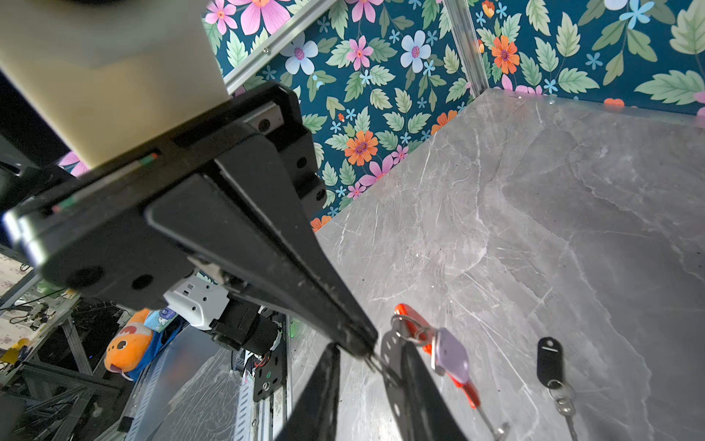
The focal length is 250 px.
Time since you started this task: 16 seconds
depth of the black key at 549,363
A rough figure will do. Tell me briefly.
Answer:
265 millimeters.
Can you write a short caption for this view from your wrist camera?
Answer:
A robot gripper reaches down to a grey marbled tabletop with keys and tags, in front of floral wallpaper.
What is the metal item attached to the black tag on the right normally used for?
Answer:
Opening a lock
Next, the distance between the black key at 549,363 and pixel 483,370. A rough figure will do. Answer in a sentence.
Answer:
I get 69 millimeters.
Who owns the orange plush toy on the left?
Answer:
Can't tell from the photo
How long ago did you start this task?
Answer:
16 seconds ago
